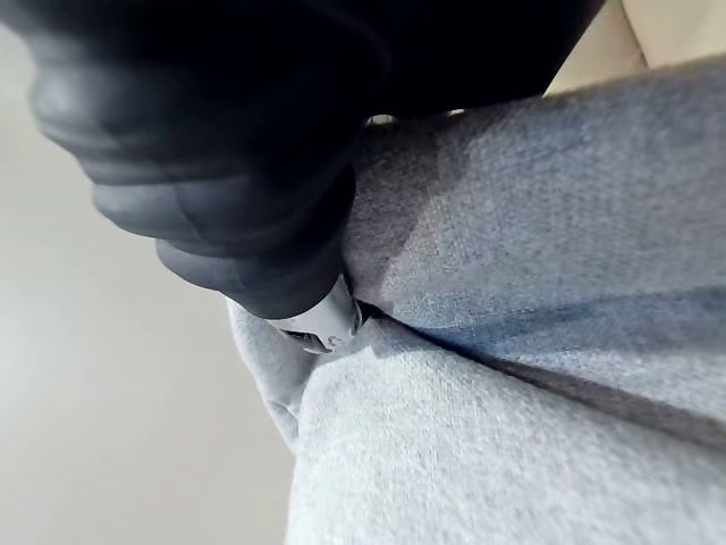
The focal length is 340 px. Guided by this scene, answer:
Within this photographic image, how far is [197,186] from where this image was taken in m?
0.06

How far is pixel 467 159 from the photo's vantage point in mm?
73

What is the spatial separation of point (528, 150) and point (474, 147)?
0.01 meters

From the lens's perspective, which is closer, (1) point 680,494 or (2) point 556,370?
(1) point 680,494

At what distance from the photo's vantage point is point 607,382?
7.7 cm

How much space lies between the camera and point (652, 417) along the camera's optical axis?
7.1 centimetres

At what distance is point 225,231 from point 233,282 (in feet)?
0.05

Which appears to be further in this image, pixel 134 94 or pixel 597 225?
pixel 597 225

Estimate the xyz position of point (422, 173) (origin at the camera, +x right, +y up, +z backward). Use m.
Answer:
(0.015, 0.025, -0.075)

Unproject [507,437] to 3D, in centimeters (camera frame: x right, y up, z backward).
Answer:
(3.3, -3.3, -7.4)

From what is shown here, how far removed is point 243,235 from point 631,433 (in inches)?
3.35

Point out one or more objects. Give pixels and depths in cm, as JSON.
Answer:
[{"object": "fabric", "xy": [511, 342], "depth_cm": 8.0}]

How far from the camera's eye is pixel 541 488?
0.221 feet

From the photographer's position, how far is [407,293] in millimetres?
83

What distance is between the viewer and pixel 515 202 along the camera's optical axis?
2.86 inches

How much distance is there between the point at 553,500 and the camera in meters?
0.07

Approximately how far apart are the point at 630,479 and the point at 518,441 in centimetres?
1.9
